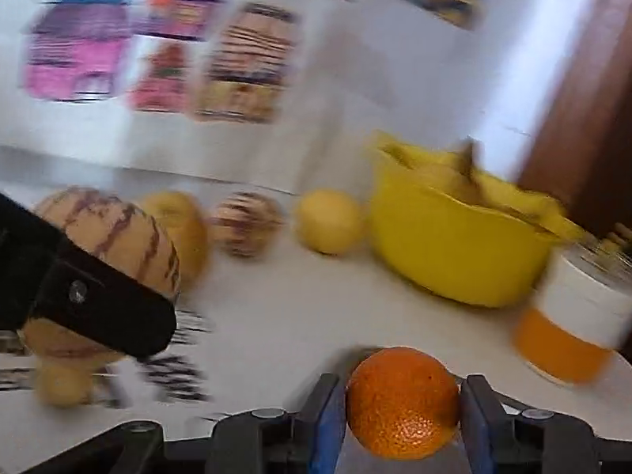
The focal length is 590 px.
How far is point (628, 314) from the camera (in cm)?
43.1
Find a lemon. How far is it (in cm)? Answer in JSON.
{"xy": [327, 218], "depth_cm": 49.4}
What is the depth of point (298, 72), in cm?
47.6
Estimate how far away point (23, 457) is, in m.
0.19
